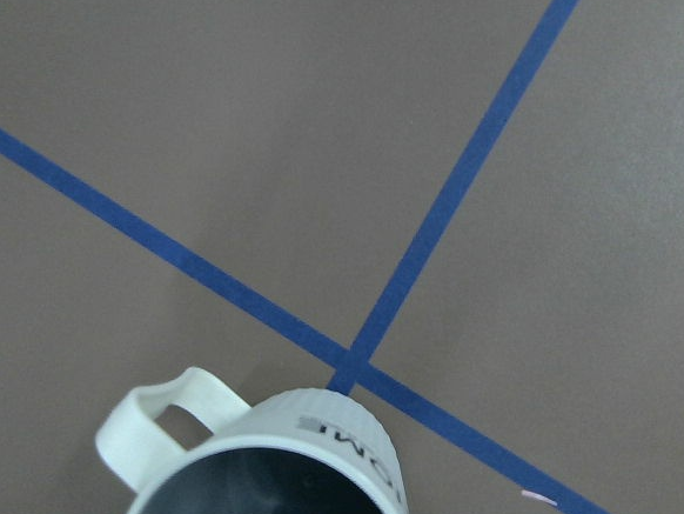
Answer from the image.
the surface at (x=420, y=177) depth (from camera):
0.240 meters
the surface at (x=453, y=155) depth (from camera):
0.240 meters
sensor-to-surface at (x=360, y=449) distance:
0.176 meters
